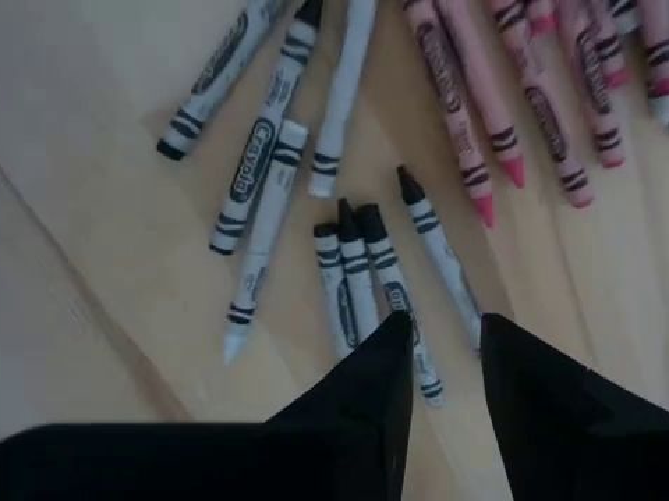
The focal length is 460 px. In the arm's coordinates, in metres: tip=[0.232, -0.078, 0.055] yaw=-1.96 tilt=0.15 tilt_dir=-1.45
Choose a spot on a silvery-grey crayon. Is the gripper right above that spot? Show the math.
Silvery-grey crayon: pixel (382, 255)
Going straight down, the gripper lands at: (409, 253)
Offset right in the picture ~ -0.011 m
Offset up in the picture ~ 0.001 m
Picture right, in the arm's axes = (cos(yaw), sin(yaw)) = (cos(-1.96), sin(-1.96)) = (-0.379, -0.925)
Picture up, in the arm's axes = (-sin(yaw), cos(yaw)) = (0.925, -0.379)
Move = offset right * picture right + offset up * picture up = -0.011 * (-0.379, -0.925) + 0.001 * (0.925, -0.379) = (0.005, 0.010) m
Target = tip + move = (0.232, -0.078) + (0.005, 0.010) = (0.237, -0.068) m
Distance to move = sqrt(0.005**2 + 0.010**2) = 0.011 m
Lined up (within 0.02 m)? 0.011 < 0.02, so yes
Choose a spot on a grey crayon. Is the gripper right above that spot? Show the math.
Grey crayon: pixel (342, 315)
Going straight down, the gripper lands at: (409, 253)
Offset right in the picture ~ -0.026 m
Offset up in the picture ~ -0.021 m
Picture right, in the arm's axes = (cos(yaw), sin(yaw)) = (cos(-1.96), sin(-1.96)) = (-0.379, -0.925)
Picture up, in the arm's axes = (-sin(yaw), cos(yaw)) = (0.925, -0.379)
Move = offset right * picture right + offset up * picture up = -0.026 * (-0.379, -0.925) + (-0.021) * (0.925, -0.379) = (-0.010, 0.032) m
Target = tip + move = (0.232, -0.078) + (-0.010, 0.032) = (0.222, -0.046) m
Distance to move = sqrt((-0.010)**2 + 0.032**2) = 0.034 m
Lined up (within 0.02 m)? 0.034 >= 0.02, so no
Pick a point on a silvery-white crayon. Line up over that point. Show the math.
Silvery-white crayon: pixel (240, 43)
Going straight down, the gripper lands at: (409, 253)
Offset right in the picture ~ -0.054 m
Offset up in the picture ~ 0.071 m
Picture right, in the arm's axes = (cos(yaw), sin(yaw)) = (cos(-1.96), sin(-1.96)) = (-0.379, -0.925)
Picture up, in the arm's axes = (-sin(yaw), cos(yaw)) = (0.925, -0.379)
Move = offset right * picture right + offset up * picture up = -0.054 * (-0.379, -0.925) + 0.071 * (0.925, -0.379) = (0.086, 0.023) m
Target = tip + move = (0.232, -0.078) + (0.086, 0.023) = (0.318, -0.055) m
Distance to move = sqrt(0.086**2 + 0.023**2) = 0.089 m
Lined up before the move (within 0.02 m)? 0.089 >= 0.02, so no
